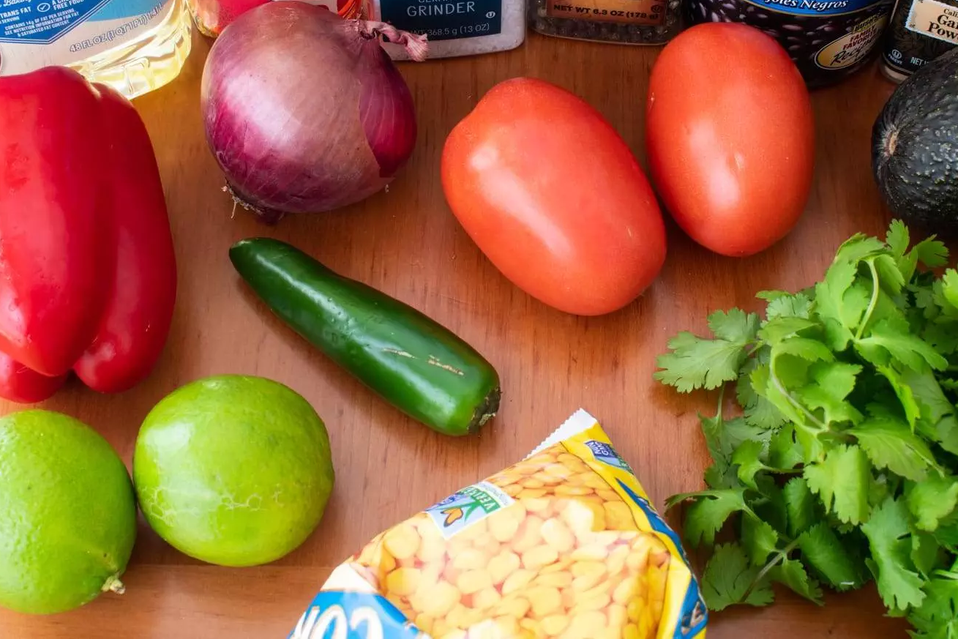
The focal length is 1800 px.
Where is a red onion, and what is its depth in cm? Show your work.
Position in the image: (306, 109)
Endpoints: (203, 109), (413, 109)
Span in pixels = 413 - 203 = 210 px
Real span ≈ 6.2 cm
Distance from the camera = focal length · real span / span in pixels = 1800 · 6.2 / 210 = 53.1 cm
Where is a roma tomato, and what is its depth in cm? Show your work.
Position in the image: (553, 197)
Endpoints: (478, 104), (635, 296)
Span in pixels = √((635 - 478)² + (296 - 104)²) = 248 px
Real span ≈ 7.2 cm
Distance from the camera = focal length · real span / span in pixels = 1800 · 7.2 / 248 = 52.3 cm
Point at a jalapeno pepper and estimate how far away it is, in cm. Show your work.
Position in the image: (375, 338)
Endpoints: (235, 244), (492, 416)
Span in pixels = √((492 - 235)² + (416 - 244)²) = 309 px
Real span ≈ 9.0 cm
Distance from the camera = focal length · real span / span in pixels = 1800 · 9.0 / 309 = 52.4 cm
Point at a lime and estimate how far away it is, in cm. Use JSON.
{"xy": [36, 512], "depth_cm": 46.6}
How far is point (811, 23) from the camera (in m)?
0.57
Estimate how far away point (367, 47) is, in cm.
53.9
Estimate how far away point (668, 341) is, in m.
0.53
